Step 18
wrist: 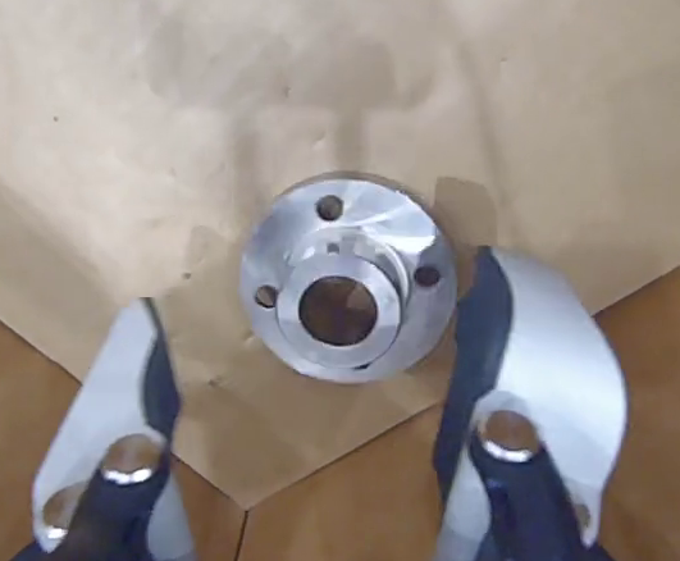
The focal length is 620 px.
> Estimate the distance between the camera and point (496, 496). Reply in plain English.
Seen from the camera, point (496, 496) lies at a depth of 7.9 cm.
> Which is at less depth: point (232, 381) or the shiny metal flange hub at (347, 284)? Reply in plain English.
Between point (232, 381) and the shiny metal flange hub at (347, 284), the one that comes first in depth is the shiny metal flange hub at (347, 284).
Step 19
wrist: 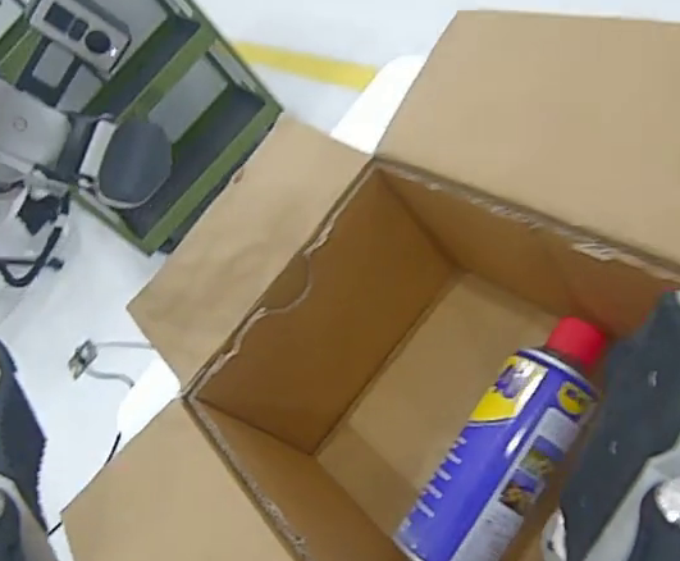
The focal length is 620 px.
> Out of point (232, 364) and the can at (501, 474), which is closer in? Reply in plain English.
The nearer to the camera, of point (232, 364) and the can at (501, 474), is the can at (501, 474).
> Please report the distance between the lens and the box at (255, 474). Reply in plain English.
The distance from the camera to the box at (255, 474) comes out to 39.3 cm.
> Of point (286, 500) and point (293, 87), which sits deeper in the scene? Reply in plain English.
Given point (286, 500) and point (293, 87), the farther one from the lens is point (293, 87).
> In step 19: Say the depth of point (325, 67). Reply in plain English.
The estimated depth of point (325, 67) from the camera is 212.2 cm.
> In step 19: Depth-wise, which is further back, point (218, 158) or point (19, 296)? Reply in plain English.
From the camera's viewpoint, the farther of point (218, 158) and point (19, 296) is point (19, 296).
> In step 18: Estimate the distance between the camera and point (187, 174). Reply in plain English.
Measured from the camera, point (187, 174) is 15.6 cm away.
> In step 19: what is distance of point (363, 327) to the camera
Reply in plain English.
The camera is separated from point (363, 327) by 51.2 cm.
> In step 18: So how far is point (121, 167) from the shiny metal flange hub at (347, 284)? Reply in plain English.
Point (121, 167) and the shiny metal flange hub at (347, 284) sit about 6.6 cm from each other.
